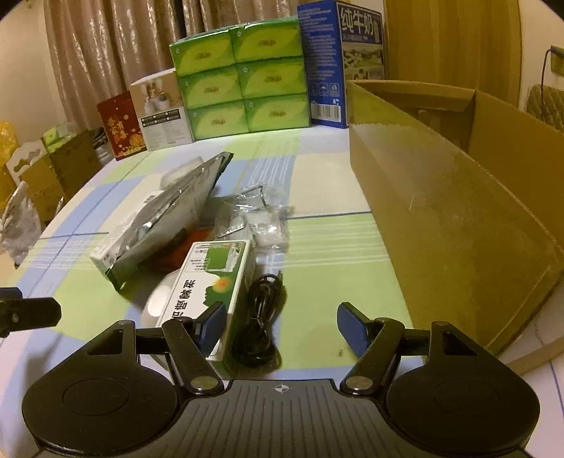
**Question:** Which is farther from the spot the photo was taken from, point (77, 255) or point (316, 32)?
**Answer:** point (316, 32)

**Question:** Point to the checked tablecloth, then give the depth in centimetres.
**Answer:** (317, 247), 26 centimetres

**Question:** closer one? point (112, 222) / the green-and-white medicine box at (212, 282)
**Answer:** green-and-white medicine box at (212, 282)

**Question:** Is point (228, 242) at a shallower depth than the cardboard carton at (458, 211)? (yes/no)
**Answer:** no

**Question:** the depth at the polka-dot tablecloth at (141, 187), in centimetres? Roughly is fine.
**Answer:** not visible

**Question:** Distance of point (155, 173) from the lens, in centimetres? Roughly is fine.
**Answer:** 46

